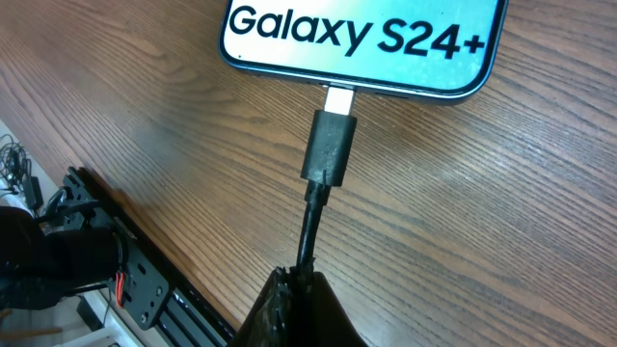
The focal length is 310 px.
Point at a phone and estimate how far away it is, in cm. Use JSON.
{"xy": [406, 48], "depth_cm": 8.2}
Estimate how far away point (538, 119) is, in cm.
22.4
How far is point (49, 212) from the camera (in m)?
0.42
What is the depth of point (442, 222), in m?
0.25
